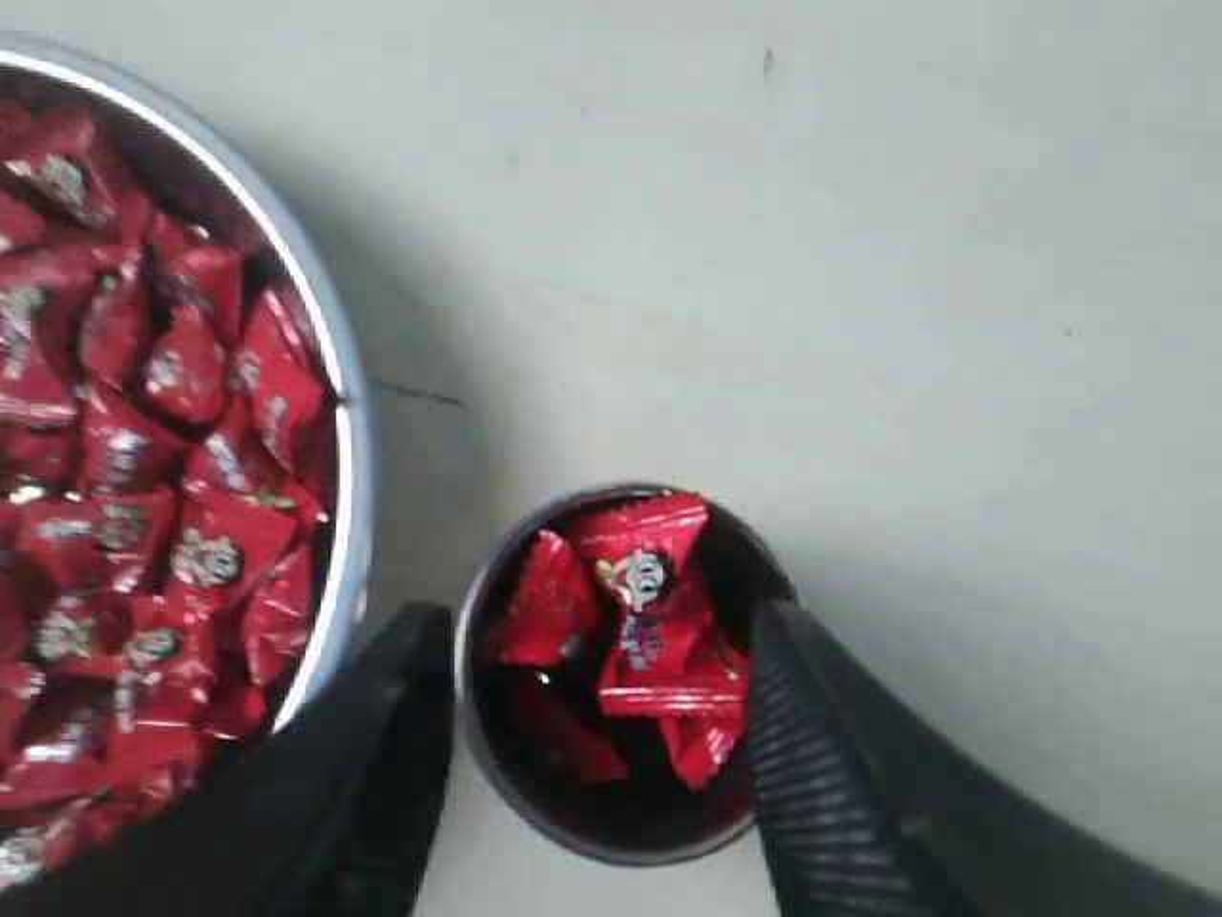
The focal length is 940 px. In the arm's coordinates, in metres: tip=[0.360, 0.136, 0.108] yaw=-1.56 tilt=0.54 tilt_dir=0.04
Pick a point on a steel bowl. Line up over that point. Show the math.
Steel bowl: pixel (197, 172)
Spot straight below the gripper: (603, 644)
Error right in the picture ≈ -0.104 m
Error up in the picture ≈ 0.112 m
Picture right, in the arm's axes = (cos(yaw), sin(yaw)) = (cos(-1.56), sin(-1.56)) = (0.011, -1.000)
Picture up, in the arm's axes = (-sin(yaw), cos(yaw)) = (1.000, 0.011)
Move = error right × picture right + error up × picture up = -0.104 × (0.011, -1.000) + 0.112 × (1.000, 0.011) = (0.111, 0.105) m
New position = tip + move = (0.360, 0.136) + (0.111, 0.105) = (0.471, 0.241) m
Length of the move = √(0.111² + 0.105²) = 0.153 m
Already lined up (within 0.02 m)? 0.153 ≥ 0.02, so no
